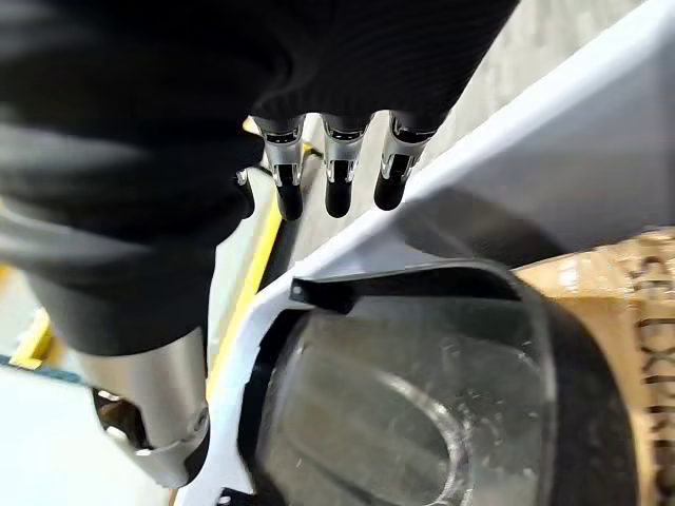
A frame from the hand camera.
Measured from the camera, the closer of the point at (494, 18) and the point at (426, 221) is the point at (494, 18).
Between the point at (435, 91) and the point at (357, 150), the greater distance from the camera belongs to the point at (357, 150).
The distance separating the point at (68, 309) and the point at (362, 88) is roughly 3 in.
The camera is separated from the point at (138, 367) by 3 in.
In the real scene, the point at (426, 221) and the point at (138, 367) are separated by 6 in, point to point.
